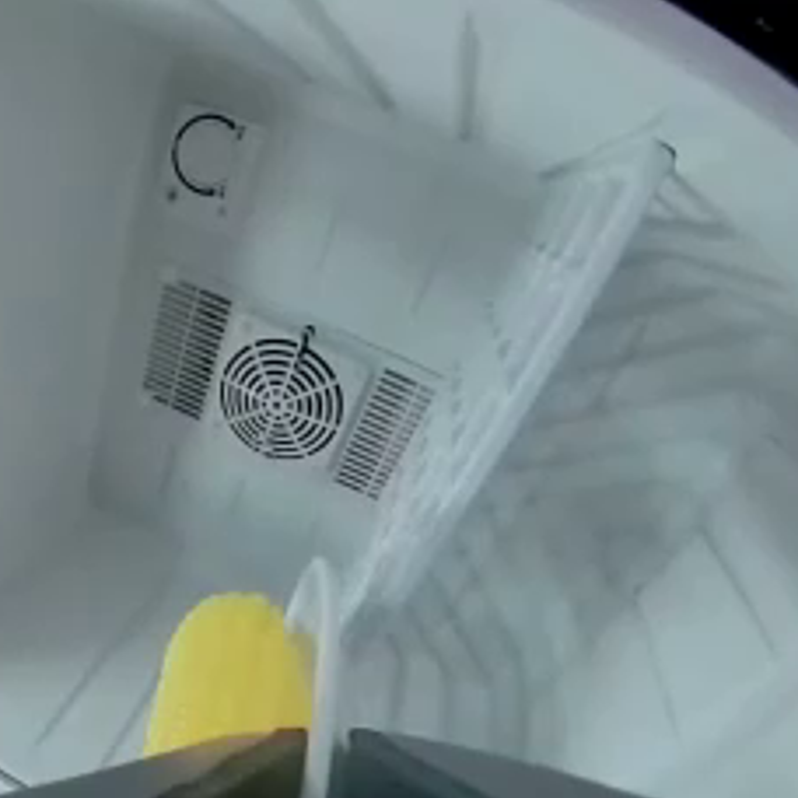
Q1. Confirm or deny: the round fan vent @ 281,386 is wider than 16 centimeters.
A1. nope

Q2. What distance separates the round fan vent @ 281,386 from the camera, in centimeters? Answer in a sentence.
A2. The round fan vent @ 281,386 has a depth from the camera of 32.2 centimeters.

